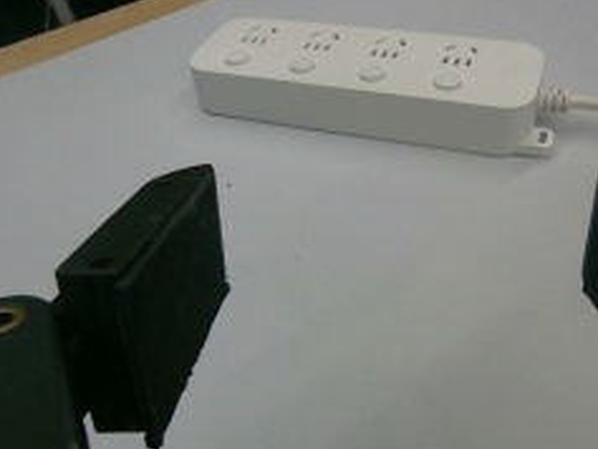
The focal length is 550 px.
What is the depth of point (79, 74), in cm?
39.0
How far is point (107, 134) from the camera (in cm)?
33.4
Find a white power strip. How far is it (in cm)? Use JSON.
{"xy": [422, 89], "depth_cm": 28.6}
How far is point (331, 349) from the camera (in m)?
0.21
